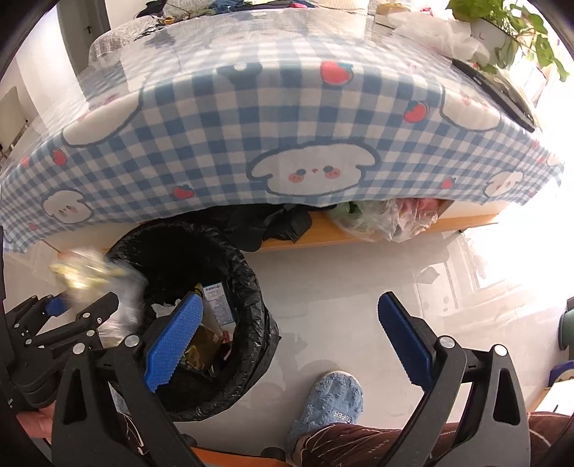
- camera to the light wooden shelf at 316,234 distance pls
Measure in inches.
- Approx. 15.5 in
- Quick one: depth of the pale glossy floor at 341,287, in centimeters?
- Approx. 52.0 cm
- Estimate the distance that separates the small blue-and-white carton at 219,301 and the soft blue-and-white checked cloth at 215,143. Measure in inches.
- Approx. 11.1 in
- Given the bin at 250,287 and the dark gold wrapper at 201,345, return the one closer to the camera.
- The bin
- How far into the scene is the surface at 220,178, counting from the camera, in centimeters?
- Approx. 20.4 cm
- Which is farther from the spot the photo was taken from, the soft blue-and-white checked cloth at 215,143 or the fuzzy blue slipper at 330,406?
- The fuzzy blue slipper
